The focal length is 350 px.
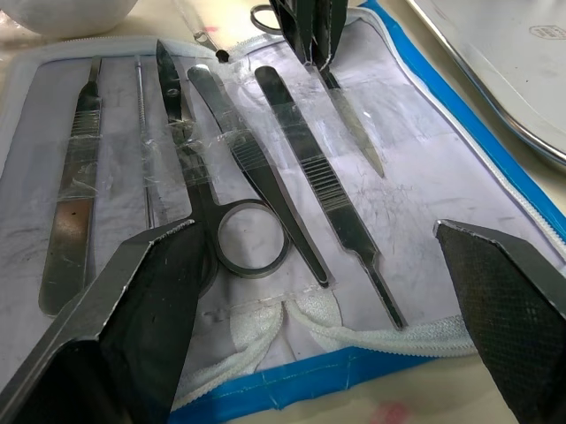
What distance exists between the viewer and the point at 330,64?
16.8 centimetres

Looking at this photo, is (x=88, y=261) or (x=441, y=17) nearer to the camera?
(x=88, y=261)

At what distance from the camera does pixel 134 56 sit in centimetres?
17.4

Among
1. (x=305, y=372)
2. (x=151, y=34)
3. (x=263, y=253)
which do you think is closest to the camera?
(x=305, y=372)

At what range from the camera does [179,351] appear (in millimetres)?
78

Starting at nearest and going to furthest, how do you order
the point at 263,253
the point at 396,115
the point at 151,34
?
the point at 263,253
the point at 396,115
the point at 151,34

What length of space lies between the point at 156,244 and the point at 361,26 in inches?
6.86

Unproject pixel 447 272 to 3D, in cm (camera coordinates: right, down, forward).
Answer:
(5.0, 1.9, 10.2)

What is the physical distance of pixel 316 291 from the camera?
0.330ft

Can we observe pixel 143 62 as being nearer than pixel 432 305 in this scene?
No

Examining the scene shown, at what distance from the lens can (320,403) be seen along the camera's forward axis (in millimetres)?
83

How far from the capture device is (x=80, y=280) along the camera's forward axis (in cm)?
9.8

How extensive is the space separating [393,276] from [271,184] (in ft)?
0.17

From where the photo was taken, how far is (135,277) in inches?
2.46

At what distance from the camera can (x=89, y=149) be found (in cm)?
13.1

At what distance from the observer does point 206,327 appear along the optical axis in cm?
9.4

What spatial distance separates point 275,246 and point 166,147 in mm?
60

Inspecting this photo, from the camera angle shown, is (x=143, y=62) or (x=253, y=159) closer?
(x=253, y=159)

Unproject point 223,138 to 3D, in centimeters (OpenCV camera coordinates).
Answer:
(-2.3, -2.7, 13.6)

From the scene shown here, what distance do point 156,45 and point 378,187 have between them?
130mm

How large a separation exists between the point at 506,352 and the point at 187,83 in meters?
0.15

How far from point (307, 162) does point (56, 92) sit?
0.12 meters

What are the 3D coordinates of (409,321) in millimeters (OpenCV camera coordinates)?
(35, 31, 94)
